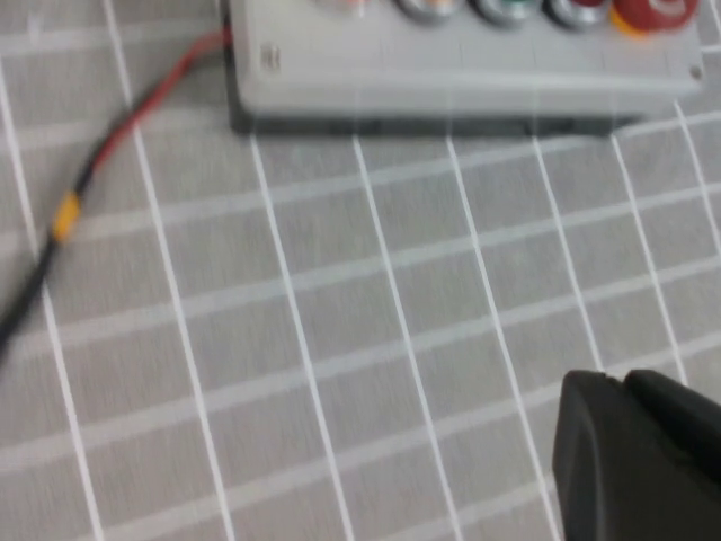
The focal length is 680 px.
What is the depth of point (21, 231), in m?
0.275
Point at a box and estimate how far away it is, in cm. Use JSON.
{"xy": [451, 79], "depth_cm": 26.6}
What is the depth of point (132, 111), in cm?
29.4
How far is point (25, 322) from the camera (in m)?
0.270
